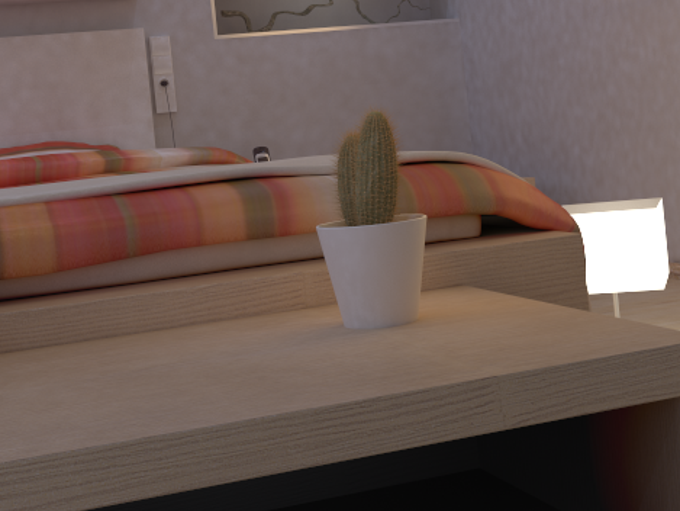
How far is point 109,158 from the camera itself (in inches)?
145

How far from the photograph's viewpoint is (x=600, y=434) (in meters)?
1.51

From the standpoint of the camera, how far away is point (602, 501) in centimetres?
153

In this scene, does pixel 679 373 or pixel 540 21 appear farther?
pixel 540 21

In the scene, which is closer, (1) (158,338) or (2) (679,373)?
(2) (679,373)

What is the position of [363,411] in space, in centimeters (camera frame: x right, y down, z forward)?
(2, 14, 122)

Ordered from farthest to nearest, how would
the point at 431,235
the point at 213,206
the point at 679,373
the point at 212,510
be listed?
the point at 431,235
the point at 213,206
the point at 212,510
the point at 679,373

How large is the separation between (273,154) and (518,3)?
1103 millimetres

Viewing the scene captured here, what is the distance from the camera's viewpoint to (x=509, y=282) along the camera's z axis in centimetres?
197

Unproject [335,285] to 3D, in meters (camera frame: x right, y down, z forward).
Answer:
(-0.01, 0.04, 1.65)

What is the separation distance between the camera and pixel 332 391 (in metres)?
1.27

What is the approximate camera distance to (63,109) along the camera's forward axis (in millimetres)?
4611

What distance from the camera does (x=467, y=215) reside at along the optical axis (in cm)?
209

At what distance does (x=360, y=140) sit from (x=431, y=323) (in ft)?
0.81

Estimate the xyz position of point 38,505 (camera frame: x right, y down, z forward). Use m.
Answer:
(-0.26, 0.21, 1.13)

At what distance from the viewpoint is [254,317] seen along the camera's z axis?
1.84 m

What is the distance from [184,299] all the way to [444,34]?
354 centimetres

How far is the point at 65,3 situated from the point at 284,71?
2.84 feet

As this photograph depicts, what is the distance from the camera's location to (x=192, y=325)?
1817 millimetres

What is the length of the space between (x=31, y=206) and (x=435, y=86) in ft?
11.2

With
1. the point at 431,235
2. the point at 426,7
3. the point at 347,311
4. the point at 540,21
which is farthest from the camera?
the point at 426,7

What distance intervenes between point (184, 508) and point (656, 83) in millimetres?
2584

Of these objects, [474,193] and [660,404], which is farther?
[474,193]
